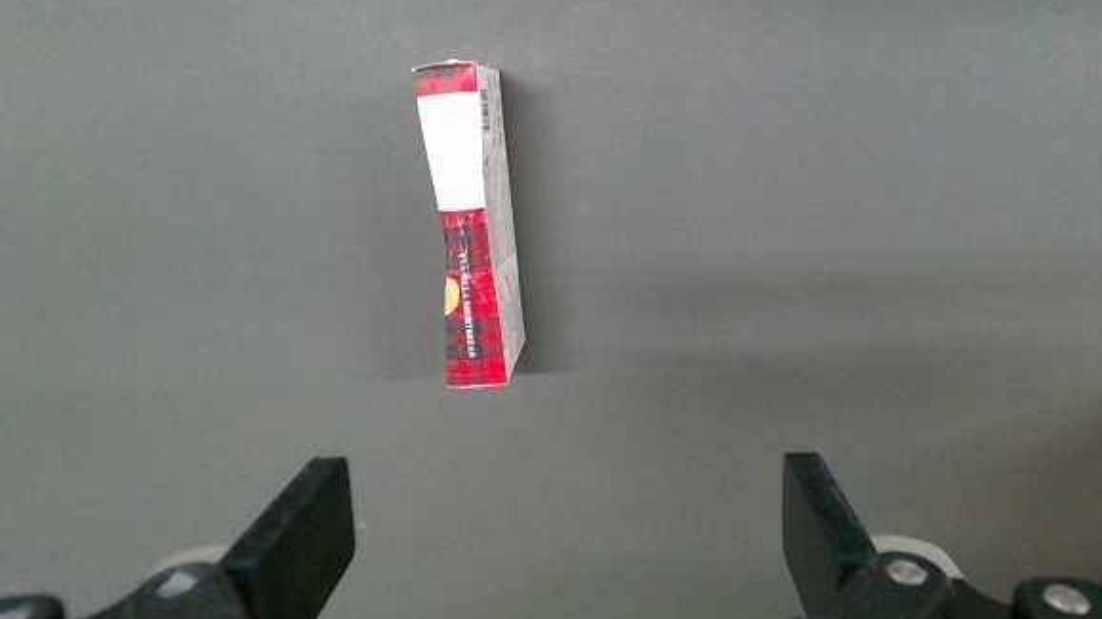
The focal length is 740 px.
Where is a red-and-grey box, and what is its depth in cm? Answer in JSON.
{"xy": [471, 225], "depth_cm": 46.7}
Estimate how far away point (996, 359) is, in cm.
55.4
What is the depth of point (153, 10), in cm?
50.7
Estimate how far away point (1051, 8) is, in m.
0.508
